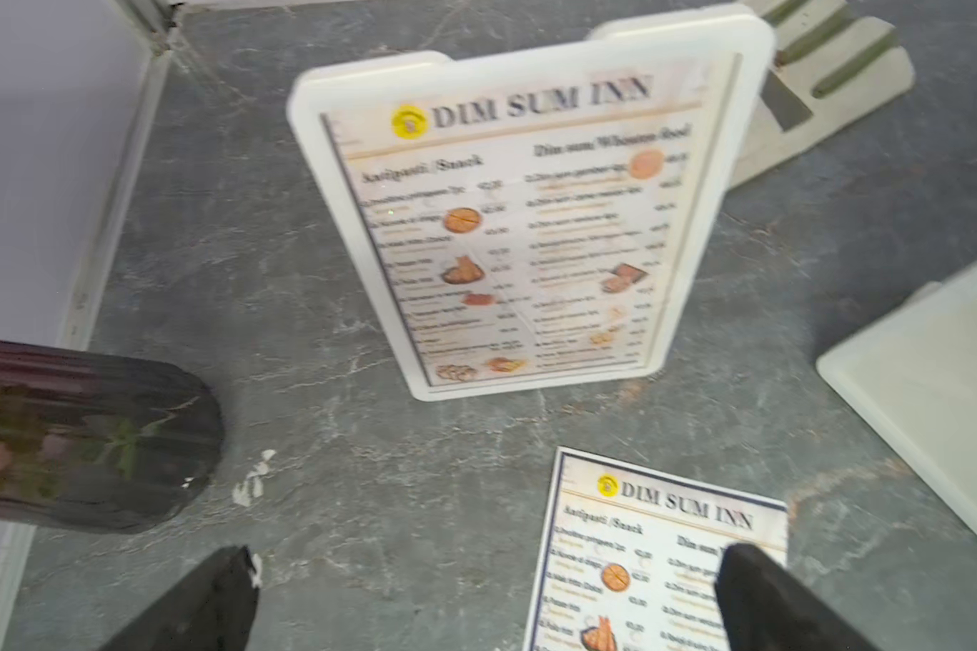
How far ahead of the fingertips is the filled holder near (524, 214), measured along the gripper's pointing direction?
0.14 m
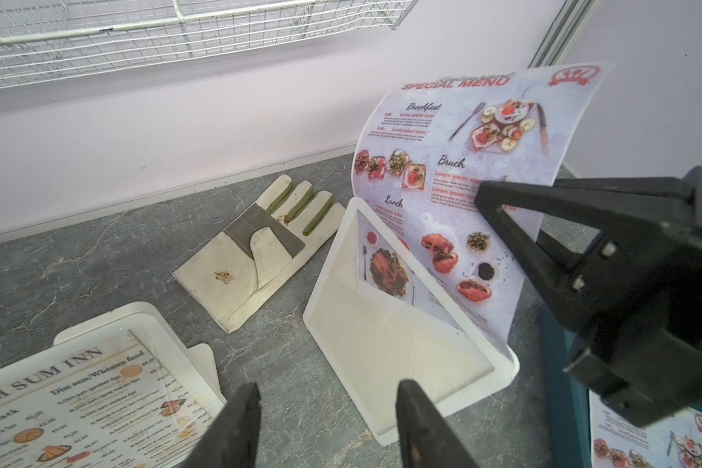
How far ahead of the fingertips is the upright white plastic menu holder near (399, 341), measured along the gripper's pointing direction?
0.13 m
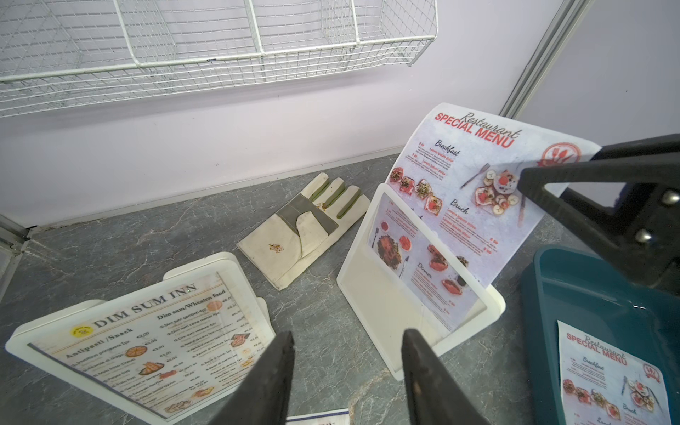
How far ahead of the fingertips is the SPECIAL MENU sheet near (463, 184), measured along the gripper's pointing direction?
0.13 m
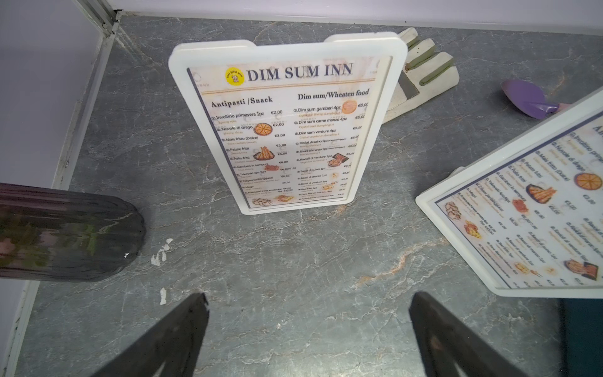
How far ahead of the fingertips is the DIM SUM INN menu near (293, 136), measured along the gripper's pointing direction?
0.14 m
